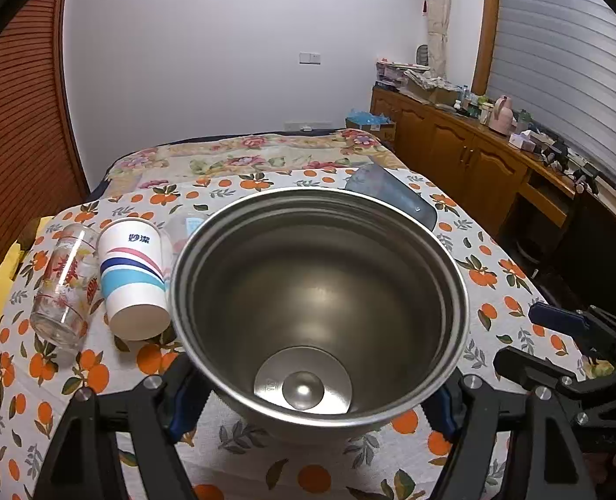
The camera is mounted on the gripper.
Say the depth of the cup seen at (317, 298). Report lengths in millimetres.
About 131 millimetres
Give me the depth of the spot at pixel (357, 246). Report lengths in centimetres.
About 11.7 centimetres
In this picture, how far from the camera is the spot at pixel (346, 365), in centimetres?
About 13.4 centimetres
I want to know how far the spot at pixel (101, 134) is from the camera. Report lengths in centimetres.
About 151.5 centimetres
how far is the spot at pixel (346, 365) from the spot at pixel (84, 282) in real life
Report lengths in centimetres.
About 22.4 centimetres
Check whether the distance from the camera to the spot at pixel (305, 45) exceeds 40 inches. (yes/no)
Yes
